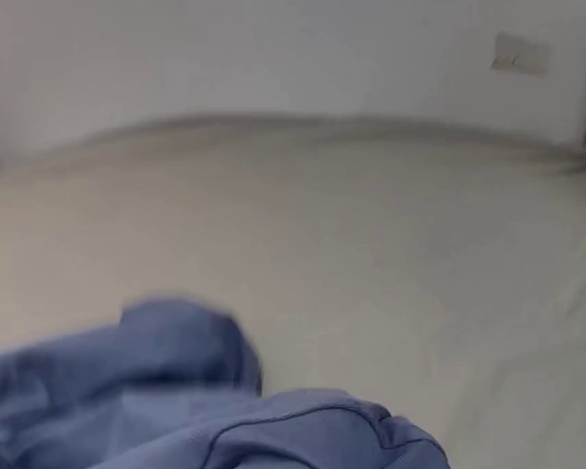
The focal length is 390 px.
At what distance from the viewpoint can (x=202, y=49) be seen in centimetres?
112.1

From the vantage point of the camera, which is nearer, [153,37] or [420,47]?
[420,47]

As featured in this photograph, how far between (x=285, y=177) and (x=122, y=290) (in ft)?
1.21

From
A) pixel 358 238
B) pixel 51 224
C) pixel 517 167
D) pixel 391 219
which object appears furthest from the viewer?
pixel 517 167

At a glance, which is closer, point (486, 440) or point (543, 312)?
point (486, 440)

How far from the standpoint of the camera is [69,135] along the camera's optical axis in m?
1.30

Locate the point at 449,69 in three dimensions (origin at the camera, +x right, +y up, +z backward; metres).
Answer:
(0.441, 0.508, -1.046)

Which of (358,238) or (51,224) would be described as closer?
(358,238)

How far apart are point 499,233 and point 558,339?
21.6cm

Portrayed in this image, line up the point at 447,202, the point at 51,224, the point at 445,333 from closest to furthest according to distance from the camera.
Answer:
the point at 445,333 → the point at 447,202 → the point at 51,224

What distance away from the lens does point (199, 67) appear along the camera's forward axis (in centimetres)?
115.0

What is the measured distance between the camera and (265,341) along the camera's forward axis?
1.128ft

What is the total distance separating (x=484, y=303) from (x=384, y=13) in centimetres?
95.3

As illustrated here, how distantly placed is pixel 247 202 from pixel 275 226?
0.10 metres

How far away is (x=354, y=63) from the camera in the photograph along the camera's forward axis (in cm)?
108.8

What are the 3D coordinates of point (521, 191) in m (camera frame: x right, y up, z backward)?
(0.417, 0.101, -0.648)

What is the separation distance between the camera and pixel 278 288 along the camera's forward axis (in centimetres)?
41.3

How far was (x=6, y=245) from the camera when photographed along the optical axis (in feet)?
1.99

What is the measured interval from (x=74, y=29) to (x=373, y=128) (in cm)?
104.6

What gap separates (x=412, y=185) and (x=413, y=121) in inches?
20.97

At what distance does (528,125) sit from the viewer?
1.07m

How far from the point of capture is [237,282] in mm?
428

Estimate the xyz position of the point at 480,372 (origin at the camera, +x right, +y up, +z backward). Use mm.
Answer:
(162, -112, -291)
